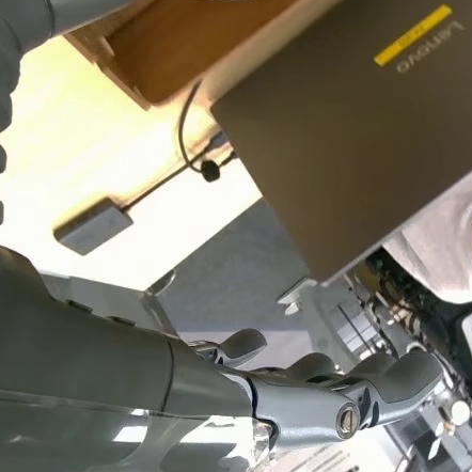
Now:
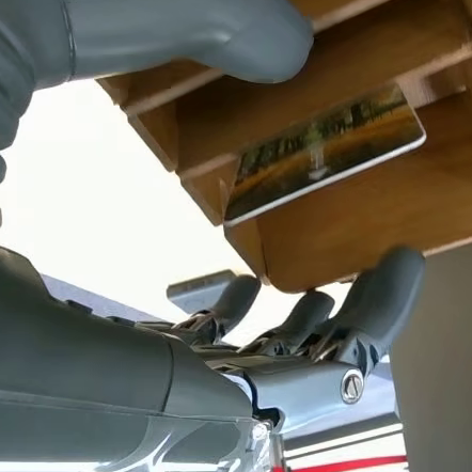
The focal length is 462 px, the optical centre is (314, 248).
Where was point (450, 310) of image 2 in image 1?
[292, 142]
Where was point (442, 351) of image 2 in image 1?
[295, 169]
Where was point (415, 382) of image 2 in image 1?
[283, 196]
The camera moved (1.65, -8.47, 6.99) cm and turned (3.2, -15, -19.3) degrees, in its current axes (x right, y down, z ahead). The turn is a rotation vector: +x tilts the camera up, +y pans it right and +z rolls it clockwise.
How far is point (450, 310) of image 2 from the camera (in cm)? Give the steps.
Same point in image 1: (292, 142)
Lens distortion: small
With the camera's turn undone = (292, 142) rotated by (-3.2, 15, 19.3) degrees = (445, 185)
Disparity in y = 185 − 310 = -125 px
Pixels from centre = 185 − 248 = -63 px
Depth = (focal length × move down − pixels from centre × move ahead) / disparity = (462 × (-8.47) − (-63) × 6.99) / (-125) = (-3913.14 − (-440.37)) / (-125) = -3472.77 / (-125) = 27.8 cm
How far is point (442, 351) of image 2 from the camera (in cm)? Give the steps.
Same point in image 1: (295, 169)
Lens distortion: small
With the camera's turn undone = (295, 169) rotated by (-3.2, 15, 19.3) degrees = (439, 212)
Disparity in y = 212 − 351 = -139 px
Pixels from centre = 212 − 248 = -36 px
Depth = (focal length × move down − pixels from centre × move ahead) / disparity = (462 × (-8.47) − (-36) × 6.99) / (-139) = (-3913.14 − (-251.64)) / (-139) = -3661.5 / (-139) = 26.3 cm
